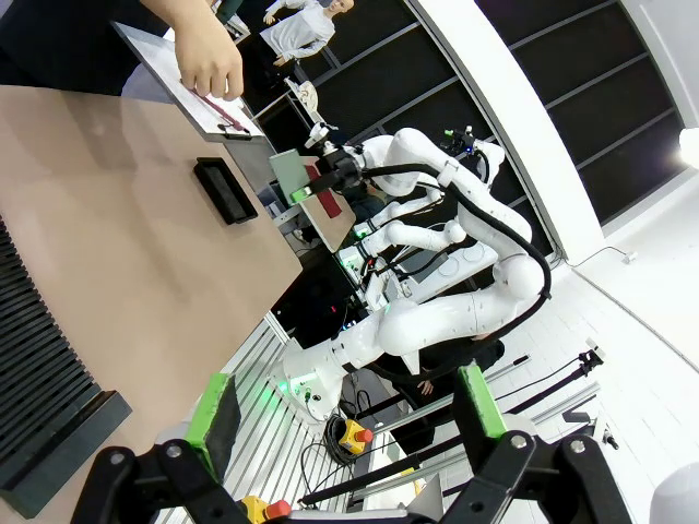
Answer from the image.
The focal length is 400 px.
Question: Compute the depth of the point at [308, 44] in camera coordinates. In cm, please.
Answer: 310.8 centimeters

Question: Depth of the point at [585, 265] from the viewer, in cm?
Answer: 420.2 centimeters

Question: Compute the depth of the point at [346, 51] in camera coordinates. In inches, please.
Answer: 170.6 inches

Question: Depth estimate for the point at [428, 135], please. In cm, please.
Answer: 457.4 centimeters

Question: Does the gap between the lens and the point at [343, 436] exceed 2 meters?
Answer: no

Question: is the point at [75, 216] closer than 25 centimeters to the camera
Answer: no

